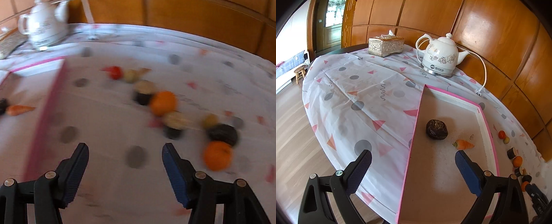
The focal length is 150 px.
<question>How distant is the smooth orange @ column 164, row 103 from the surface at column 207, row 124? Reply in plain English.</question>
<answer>~73 millimetres</answer>
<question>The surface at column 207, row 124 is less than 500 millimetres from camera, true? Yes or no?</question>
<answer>yes</answer>
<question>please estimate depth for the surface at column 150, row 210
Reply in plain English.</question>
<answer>I'd say 138 millimetres.</answer>
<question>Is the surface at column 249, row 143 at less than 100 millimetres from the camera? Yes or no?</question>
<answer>no</answer>
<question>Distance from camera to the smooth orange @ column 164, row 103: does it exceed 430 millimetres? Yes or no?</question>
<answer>no</answer>
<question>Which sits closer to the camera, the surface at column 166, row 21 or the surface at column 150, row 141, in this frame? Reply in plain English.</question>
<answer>The closer one is the surface at column 150, row 141.</answer>
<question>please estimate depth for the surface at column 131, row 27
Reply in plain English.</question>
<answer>Roughly 424 millimetres from the viewpoint.</answer>
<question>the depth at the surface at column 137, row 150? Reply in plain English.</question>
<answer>Roughly 189 millimetres from the viewpoint.</answer>
